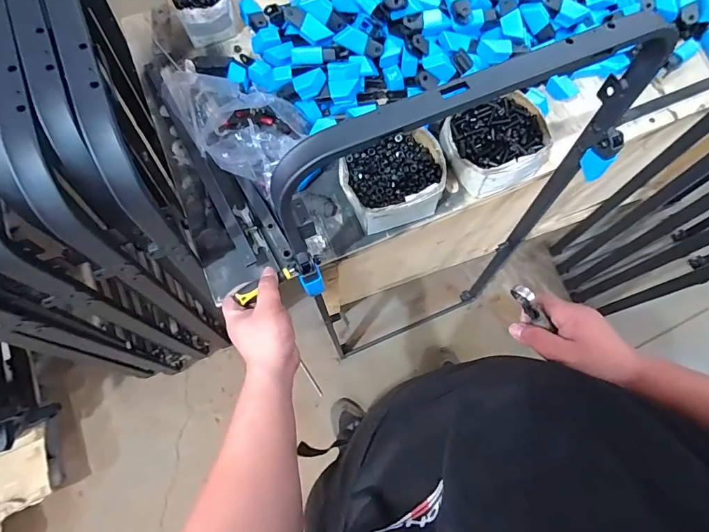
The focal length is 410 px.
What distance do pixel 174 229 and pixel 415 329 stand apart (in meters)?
0.979

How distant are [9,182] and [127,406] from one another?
3.852 feet

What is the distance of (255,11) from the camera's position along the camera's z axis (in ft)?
2.531

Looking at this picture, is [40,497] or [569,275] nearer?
[40,497]

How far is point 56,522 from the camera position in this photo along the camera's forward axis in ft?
4.037

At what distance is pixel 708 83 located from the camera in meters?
0.811

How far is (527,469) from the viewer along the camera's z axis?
267mm

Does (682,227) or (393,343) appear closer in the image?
(682,227)

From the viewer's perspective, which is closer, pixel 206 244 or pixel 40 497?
pixel 206 244

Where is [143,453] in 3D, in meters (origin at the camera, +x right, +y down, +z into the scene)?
(-0.673, 0.595, 1.322)

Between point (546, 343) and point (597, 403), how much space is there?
5.15 inches

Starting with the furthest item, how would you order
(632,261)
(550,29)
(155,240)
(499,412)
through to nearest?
(632,261), (550,29), (155,240), (499,412)

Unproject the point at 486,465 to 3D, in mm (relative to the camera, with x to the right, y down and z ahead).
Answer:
(86, 129, 276)

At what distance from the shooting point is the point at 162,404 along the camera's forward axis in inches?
52.73

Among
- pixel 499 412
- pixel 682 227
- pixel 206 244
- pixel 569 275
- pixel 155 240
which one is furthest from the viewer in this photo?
pixel 569 275

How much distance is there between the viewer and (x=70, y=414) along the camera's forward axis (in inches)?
51.84

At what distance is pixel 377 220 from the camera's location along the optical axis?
64.5 centimetres

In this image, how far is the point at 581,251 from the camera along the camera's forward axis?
135.6 centimetres

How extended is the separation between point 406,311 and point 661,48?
1075 mm

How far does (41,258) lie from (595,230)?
136.8 centimetres

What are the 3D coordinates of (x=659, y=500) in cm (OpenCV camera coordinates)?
(15.7, 12.1, 22.2)

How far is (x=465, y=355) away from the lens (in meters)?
1.334

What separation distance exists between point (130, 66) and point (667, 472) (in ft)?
3.093
